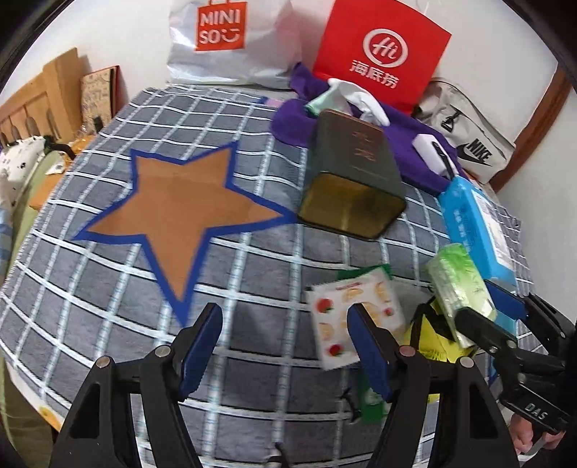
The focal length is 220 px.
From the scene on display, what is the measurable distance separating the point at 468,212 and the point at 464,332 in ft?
0.587

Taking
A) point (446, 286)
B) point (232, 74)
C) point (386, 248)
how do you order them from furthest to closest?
point (232, 74)
point (386, 248)
point (446, 286)

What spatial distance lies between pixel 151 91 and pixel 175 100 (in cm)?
6.0

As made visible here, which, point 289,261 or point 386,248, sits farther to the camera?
point 386,248

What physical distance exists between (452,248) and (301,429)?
17.2cm

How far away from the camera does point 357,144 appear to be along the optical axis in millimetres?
177

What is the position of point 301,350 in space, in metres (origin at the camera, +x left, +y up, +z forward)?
(-0.009, -0.078, 0.135)

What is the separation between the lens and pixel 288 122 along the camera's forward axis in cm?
23.6

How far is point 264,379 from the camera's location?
0.393 ft

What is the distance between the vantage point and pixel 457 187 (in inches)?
9.33

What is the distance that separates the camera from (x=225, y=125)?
10.01 inches

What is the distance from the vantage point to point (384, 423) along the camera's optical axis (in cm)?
11.2

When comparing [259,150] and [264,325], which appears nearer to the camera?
[264,325]

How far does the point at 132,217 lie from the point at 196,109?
0.198m

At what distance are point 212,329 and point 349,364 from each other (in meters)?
0.103

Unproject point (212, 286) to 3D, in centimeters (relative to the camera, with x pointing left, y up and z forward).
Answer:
(5.2, -3.6, 14.4)

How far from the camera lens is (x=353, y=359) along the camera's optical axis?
129mm

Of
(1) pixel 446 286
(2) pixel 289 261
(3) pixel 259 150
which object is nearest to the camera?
(1) pixel 446 286

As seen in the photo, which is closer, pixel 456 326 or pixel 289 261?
pixel 456 326

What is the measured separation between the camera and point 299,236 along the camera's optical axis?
0.610 feet

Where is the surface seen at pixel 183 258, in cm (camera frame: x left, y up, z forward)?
(7.7, -1.7, 15.0)

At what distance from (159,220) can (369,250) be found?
0.186 metres

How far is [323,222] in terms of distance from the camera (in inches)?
7.60
